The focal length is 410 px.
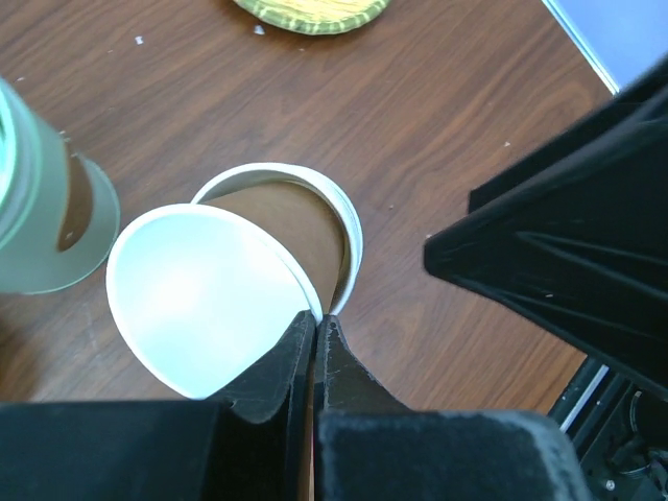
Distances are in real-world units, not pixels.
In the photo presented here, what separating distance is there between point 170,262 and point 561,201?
0.138m

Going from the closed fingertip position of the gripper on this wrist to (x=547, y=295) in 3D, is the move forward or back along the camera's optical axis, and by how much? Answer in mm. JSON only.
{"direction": "back", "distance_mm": 35}

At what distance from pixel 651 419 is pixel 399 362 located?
0.834ft

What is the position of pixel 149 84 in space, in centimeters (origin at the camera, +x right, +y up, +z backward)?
(-14.7, 13.0, -30.9)

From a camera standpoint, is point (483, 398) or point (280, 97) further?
point (483, 398)

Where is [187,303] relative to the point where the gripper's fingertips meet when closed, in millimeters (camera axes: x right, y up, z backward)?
(-56, 4, -21)

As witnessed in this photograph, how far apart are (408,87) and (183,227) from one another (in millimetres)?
288

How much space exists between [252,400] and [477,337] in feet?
1.092

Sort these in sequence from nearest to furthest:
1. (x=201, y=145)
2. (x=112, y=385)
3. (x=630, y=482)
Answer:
(x=112, y=385), (x=201, y=145), (x=630, y=482)

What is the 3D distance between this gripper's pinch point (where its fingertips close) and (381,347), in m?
0.209

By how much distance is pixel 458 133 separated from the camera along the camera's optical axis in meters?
0.383

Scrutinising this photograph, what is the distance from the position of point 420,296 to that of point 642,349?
0.854ft

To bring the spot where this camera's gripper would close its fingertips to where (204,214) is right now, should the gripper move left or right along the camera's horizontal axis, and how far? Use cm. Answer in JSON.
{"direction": "left", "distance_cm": 3.7}

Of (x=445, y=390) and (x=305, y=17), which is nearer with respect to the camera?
(x=305, y=17)

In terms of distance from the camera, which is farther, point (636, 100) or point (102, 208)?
point (102, 208)

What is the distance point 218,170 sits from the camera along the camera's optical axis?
319 millimetres

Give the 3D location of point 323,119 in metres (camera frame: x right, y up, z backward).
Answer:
(-0.015, 0.114, -0.346)

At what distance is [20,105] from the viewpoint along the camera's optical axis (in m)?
0.164

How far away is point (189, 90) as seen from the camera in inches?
12.49

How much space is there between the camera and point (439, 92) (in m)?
0.381

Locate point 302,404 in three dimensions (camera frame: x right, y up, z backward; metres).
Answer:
(-0.008, -0.029, -0.079)

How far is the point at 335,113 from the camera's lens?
35.0cm

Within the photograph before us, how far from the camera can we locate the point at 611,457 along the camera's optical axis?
0.390 m

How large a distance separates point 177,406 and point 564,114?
48.7 centimetres

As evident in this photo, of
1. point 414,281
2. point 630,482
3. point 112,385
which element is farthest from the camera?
point 630,482

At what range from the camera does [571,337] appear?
0.354 feet

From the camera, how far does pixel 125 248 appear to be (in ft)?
0.468
